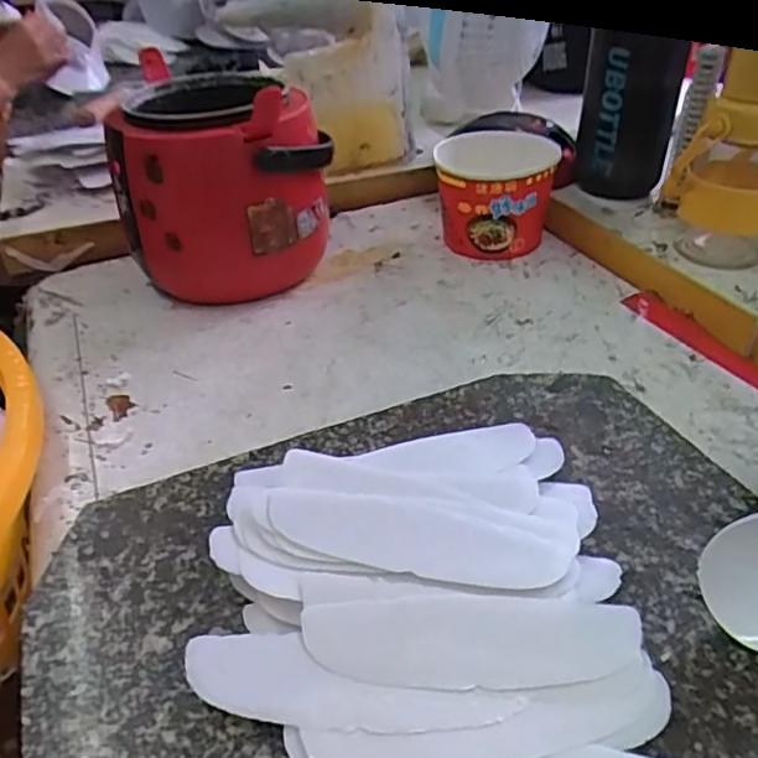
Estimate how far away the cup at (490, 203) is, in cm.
69.4
